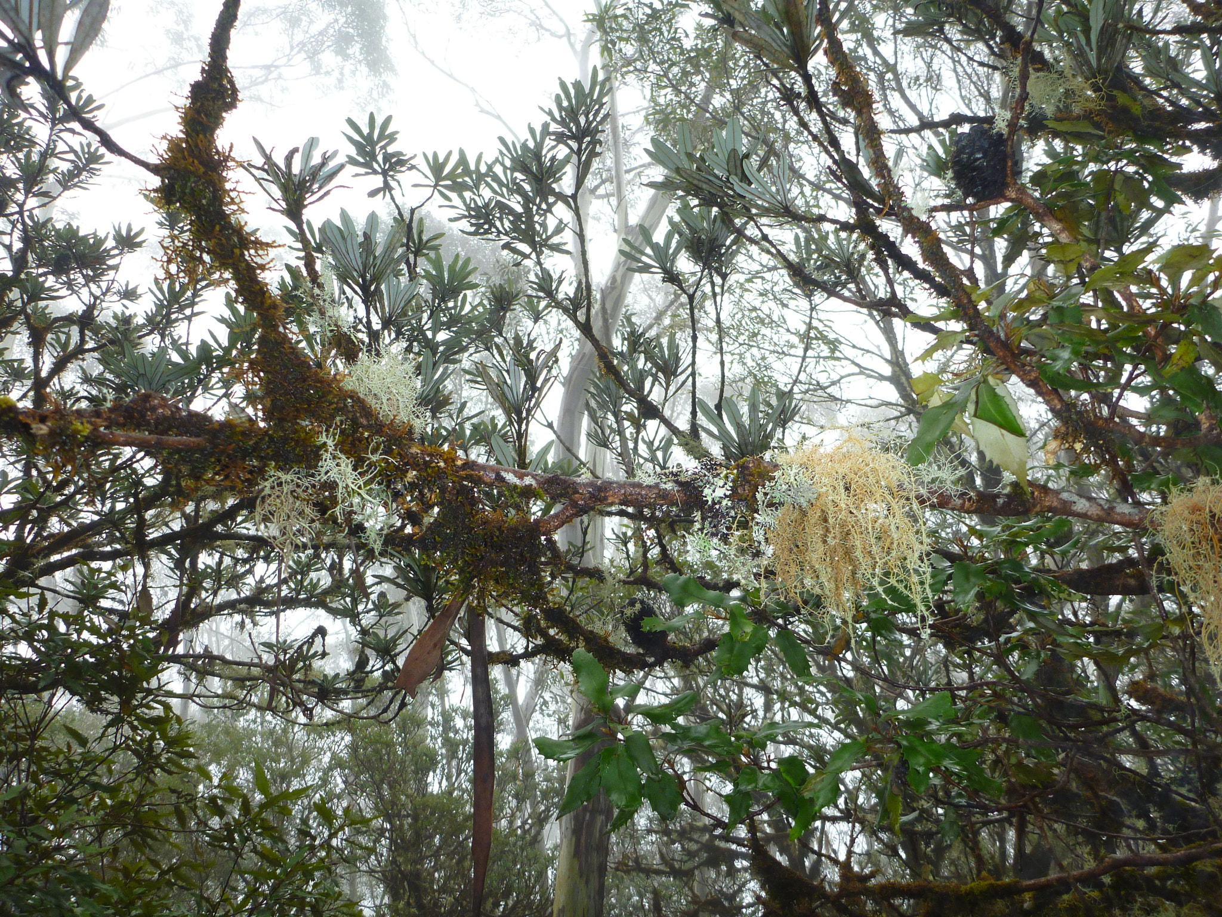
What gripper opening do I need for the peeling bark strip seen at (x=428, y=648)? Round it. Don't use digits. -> Three centimetres
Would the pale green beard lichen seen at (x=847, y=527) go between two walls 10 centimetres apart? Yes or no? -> No
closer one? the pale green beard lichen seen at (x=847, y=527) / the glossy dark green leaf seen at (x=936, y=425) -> The glossy dark green leaf
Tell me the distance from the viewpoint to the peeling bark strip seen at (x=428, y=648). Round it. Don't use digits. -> Ninety-seven centimetres
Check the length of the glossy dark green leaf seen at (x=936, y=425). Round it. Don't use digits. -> Nine centimetres
